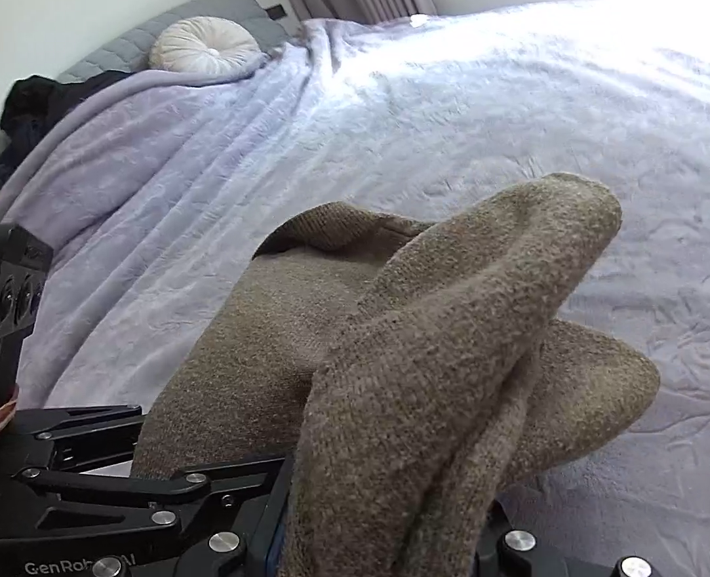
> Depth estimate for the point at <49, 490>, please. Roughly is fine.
about 9 centimetres
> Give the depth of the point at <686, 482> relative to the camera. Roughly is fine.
about 12 centimetres
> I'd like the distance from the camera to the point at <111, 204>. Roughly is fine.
about 62 centimetres
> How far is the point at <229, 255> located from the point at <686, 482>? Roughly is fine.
about 45 centimetres
